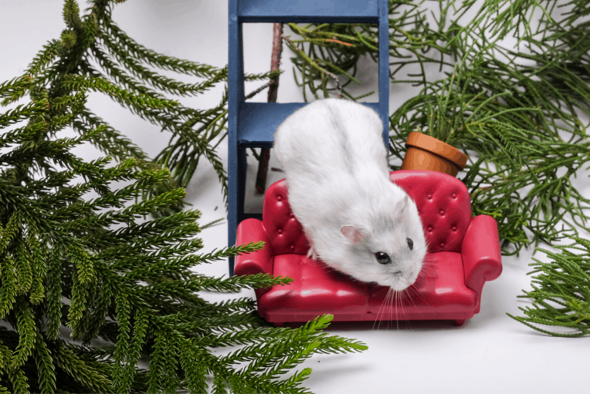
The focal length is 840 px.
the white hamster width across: 4 centimeters
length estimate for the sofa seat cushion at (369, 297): 8 centimeters
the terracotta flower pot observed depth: 33 centimeters
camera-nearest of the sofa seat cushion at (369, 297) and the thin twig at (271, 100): The sofa seat cushion
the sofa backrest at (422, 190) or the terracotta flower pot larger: The sofa backrest
